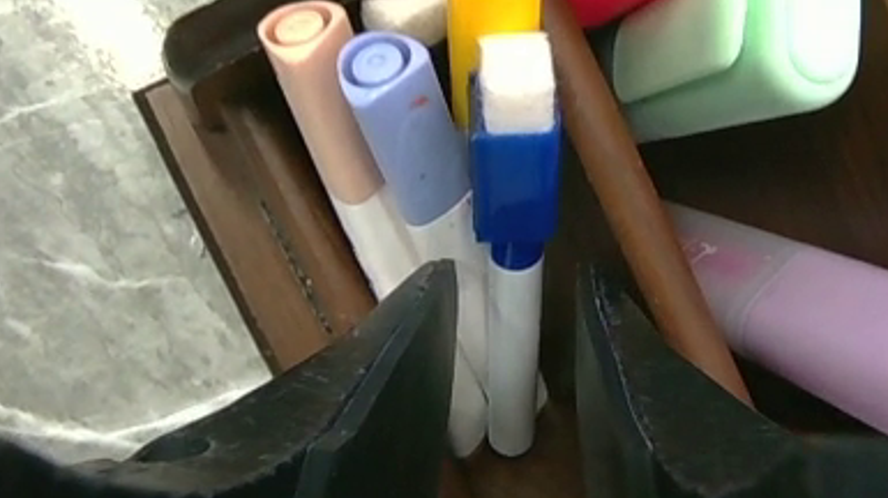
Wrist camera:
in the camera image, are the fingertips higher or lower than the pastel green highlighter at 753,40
In the camera image, the fingertips appear lower than the pastel green highlighter at 753,40.

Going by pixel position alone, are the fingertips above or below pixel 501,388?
The fingertips appear above pixel 501,388 in the shot.

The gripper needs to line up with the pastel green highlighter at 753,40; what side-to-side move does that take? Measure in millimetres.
To be in line with the pastel green highlighter at 753,40, the fingertips should slide 32 millimetres to the right.

